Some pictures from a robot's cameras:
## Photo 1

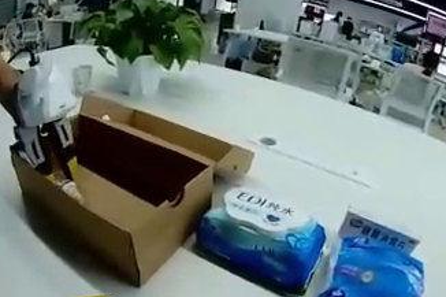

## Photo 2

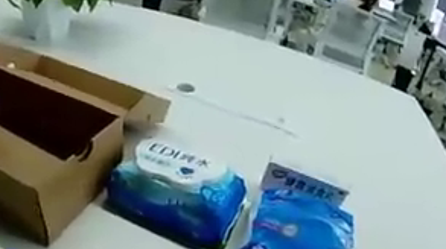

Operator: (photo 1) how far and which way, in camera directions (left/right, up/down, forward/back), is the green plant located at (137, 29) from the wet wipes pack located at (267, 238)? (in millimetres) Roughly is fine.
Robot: left: 313 millimetres, up: 455 millimetres, forward: 364 millimetres
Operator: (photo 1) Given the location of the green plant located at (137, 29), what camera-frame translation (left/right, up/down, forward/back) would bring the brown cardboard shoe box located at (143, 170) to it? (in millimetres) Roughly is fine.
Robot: left: 132 millimetres, up: 380 millimetres, forward: 251 millimetres
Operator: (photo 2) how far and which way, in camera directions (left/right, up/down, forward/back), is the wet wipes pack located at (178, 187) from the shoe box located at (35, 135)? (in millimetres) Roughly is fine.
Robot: right: 219 millimetres, down: 44 millimetres, back: 126 millimetres
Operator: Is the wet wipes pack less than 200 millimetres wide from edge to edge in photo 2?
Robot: yes
